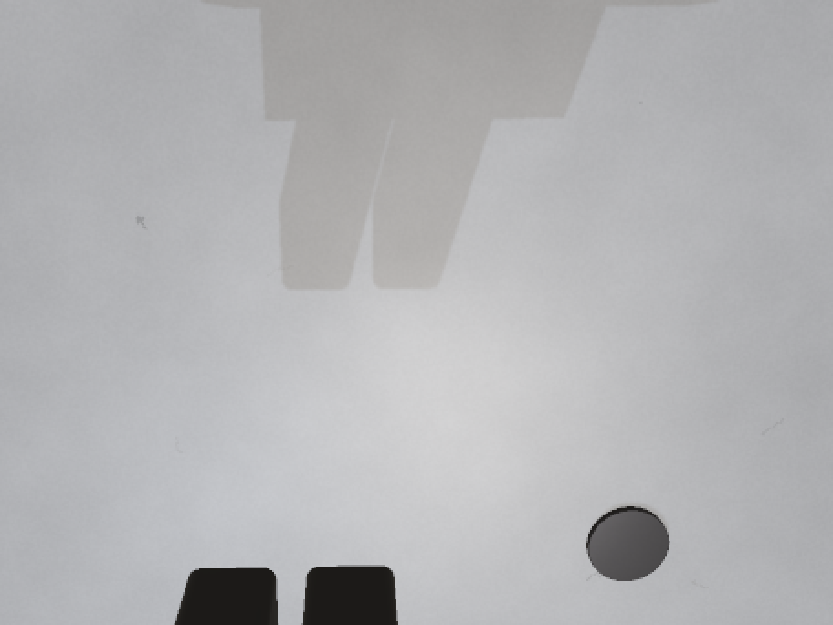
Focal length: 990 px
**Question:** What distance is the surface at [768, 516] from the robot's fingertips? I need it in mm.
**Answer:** 135 mm

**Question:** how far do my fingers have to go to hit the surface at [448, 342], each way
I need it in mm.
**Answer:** right by 32 mm / up by 22 mm / forward by 74 mm

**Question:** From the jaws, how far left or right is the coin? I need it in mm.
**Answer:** right by 76 mm

